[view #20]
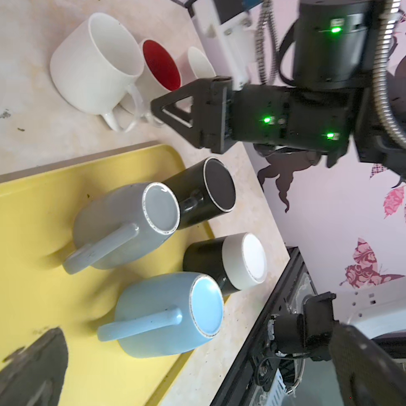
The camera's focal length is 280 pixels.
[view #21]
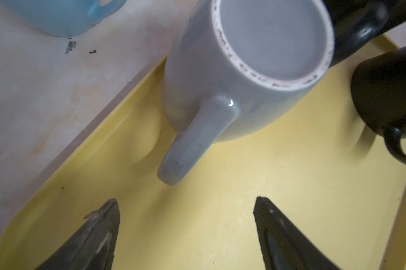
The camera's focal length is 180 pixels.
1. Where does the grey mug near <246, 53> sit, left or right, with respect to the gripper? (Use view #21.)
Right
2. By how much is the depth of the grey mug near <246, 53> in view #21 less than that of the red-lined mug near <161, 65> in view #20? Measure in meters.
0.393 m
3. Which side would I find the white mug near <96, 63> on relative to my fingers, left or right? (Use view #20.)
Left
